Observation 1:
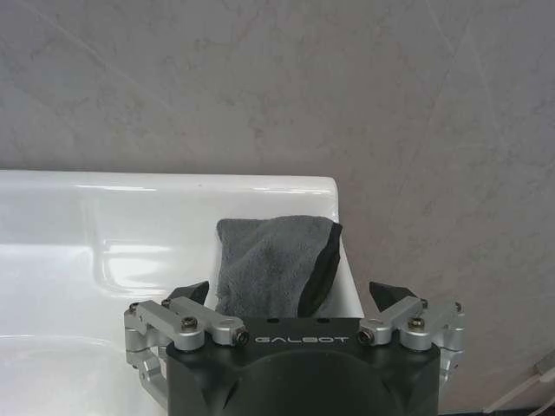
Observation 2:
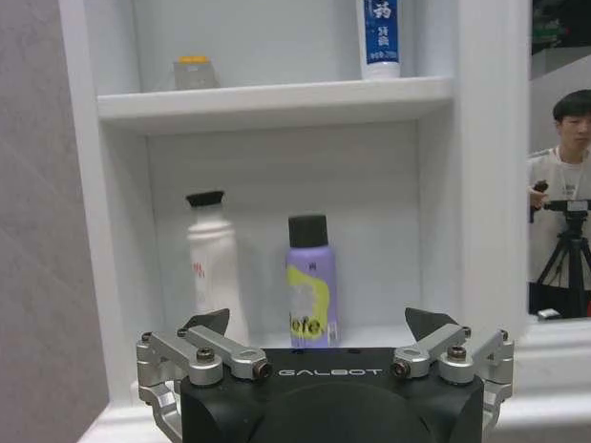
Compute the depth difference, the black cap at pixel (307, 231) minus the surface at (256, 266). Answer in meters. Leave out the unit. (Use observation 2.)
-0.064
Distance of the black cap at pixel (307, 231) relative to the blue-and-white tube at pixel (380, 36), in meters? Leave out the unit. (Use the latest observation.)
0.183
